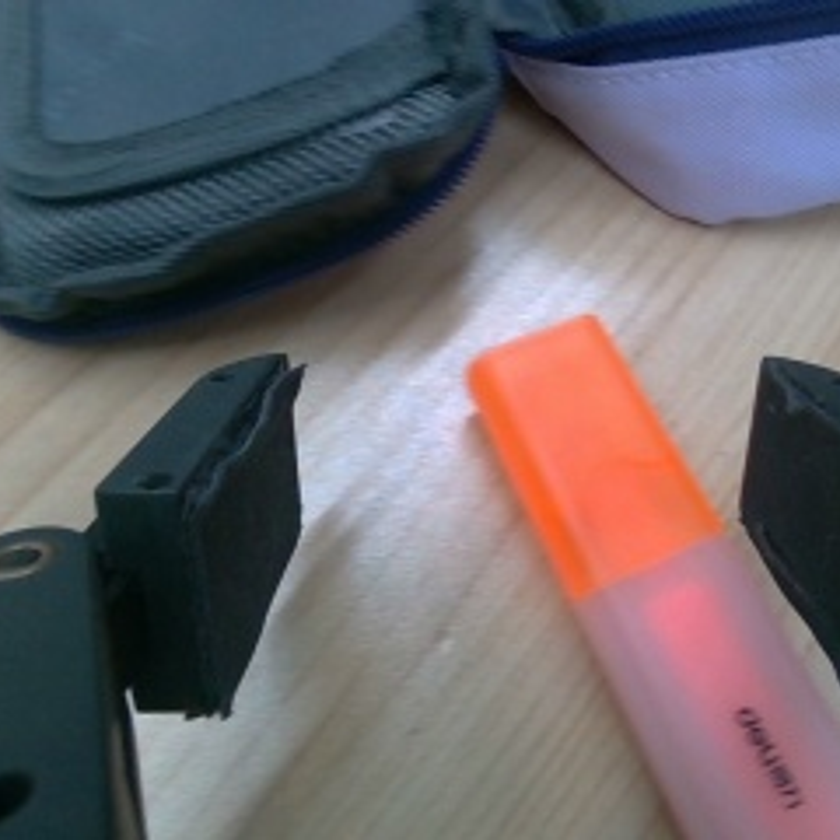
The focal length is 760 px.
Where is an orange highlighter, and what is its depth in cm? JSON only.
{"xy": [757, 768], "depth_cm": 9.3}
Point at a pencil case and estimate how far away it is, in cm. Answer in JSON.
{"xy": [190, 148], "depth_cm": 12.4}
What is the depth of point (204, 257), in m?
0.12
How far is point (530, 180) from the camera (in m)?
0.15
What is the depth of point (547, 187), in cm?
15.2
